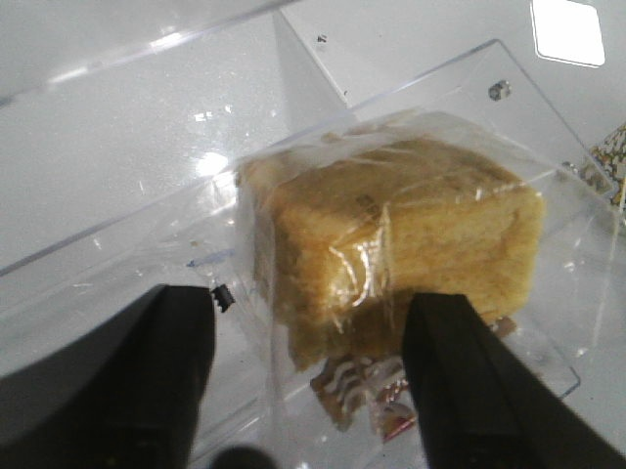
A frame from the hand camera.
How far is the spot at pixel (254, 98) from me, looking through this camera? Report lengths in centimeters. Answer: About 31.9 centimeters.
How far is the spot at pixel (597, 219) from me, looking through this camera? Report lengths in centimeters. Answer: About 32.7 centimeters.
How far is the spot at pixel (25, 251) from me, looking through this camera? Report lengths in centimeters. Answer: About 26.0 centimeters.
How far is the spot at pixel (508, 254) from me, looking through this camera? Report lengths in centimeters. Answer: About 12.5 centimeters.
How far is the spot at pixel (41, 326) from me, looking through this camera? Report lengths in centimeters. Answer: About 24.6 centimeters.
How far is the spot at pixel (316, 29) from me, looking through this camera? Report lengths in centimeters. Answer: About 34.8 centimeters.
